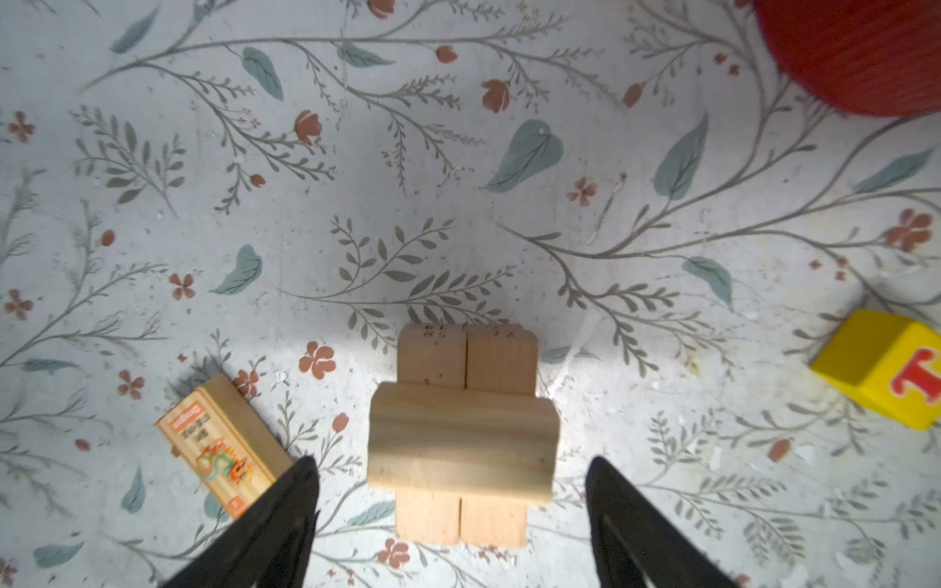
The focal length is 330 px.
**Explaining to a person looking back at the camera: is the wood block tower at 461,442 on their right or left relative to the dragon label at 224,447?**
left

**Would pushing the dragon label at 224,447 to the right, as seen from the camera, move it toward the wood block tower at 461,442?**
yes

